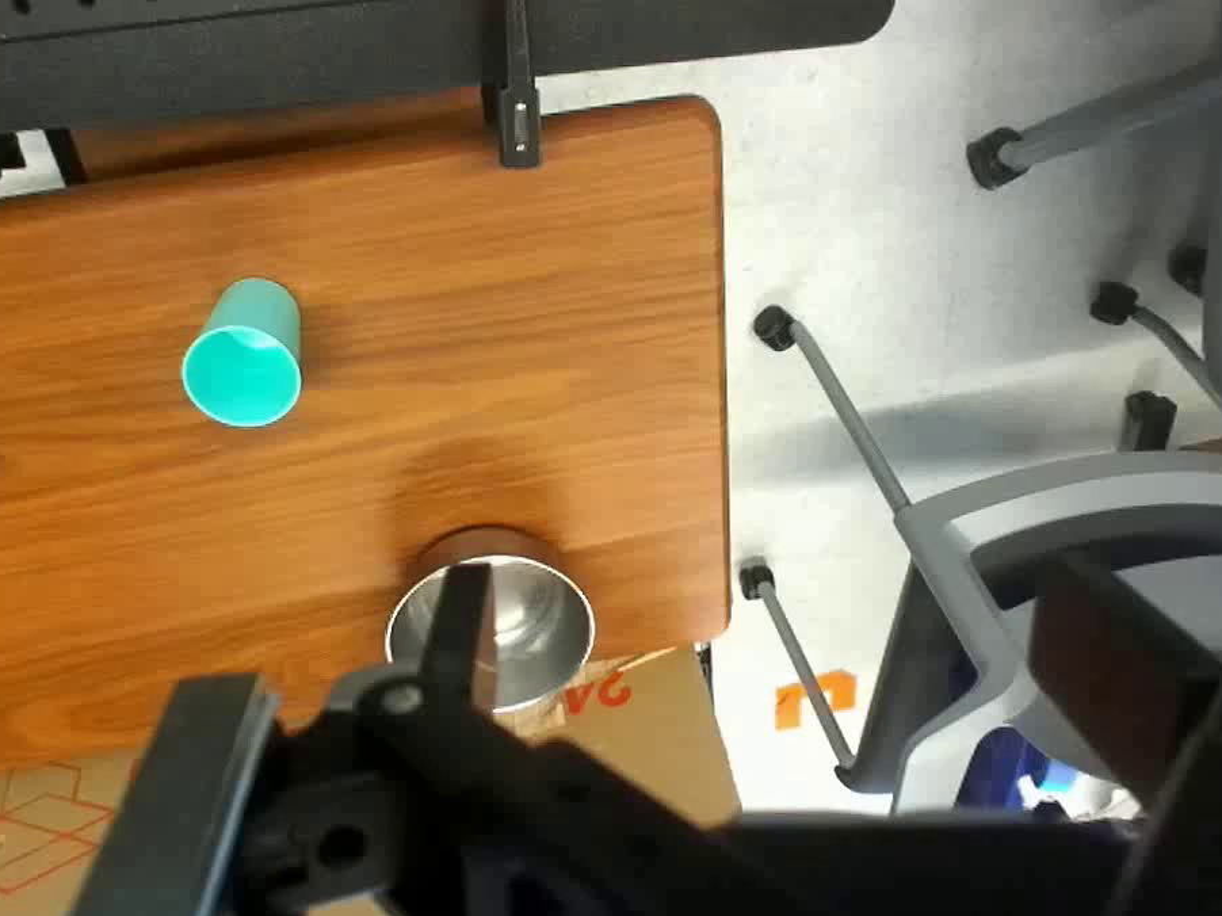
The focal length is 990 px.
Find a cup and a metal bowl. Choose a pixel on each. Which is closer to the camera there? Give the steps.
Cup: at (248, 355), depth: about 42.1 cm
Metal bowl: at (543, 629), depth: about 60.6 cm
Comparison: 42.1 < 60.6
Closer to the camera: cup
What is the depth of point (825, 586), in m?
1.56
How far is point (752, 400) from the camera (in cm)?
135.4
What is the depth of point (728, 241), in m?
1.22
